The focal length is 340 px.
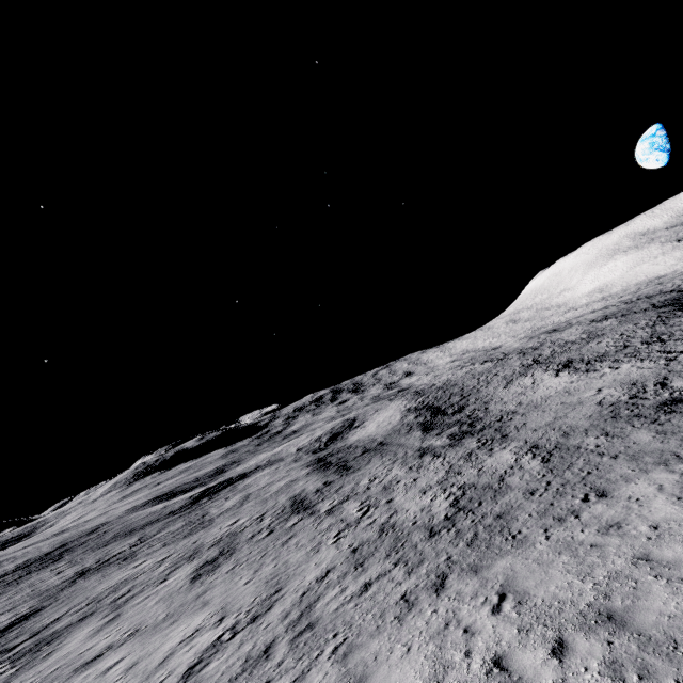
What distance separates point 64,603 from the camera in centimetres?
2531

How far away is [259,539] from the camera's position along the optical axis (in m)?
22.8

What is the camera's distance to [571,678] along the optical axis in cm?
514

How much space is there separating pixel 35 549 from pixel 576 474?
251 ft

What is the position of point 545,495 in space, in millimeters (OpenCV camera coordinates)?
(8018, 6050, 13398)

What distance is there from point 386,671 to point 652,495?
9.37 meters

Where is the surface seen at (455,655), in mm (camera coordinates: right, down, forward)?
(2202, 6090, 6617)

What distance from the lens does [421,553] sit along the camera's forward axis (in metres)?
12.4

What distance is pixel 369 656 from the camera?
25.3 ft

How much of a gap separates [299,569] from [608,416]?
67.9 ft

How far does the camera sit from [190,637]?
12938 millimetres

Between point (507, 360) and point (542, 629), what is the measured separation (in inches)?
2645

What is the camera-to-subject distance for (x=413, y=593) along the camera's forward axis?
9750 mm

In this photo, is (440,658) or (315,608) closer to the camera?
(440,658)

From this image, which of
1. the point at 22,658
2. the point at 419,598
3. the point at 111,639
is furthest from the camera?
the point at 22,658

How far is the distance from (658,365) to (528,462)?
2209 centimetres

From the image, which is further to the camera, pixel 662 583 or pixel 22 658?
pixel 22 658

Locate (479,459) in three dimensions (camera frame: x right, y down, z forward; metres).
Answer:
(9.00, 7.68, 22.25)

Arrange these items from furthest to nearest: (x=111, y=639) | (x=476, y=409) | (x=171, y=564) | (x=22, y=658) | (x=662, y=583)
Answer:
(x=476, y=409), (x=171, y=564), (x=22, y=658), (x=111, y=639), (x=662, y=583)

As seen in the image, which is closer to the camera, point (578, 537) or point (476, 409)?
point (578, 537)

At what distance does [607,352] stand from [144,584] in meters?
53.6

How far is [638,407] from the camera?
21.7 meters

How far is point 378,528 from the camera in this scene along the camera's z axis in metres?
16.8
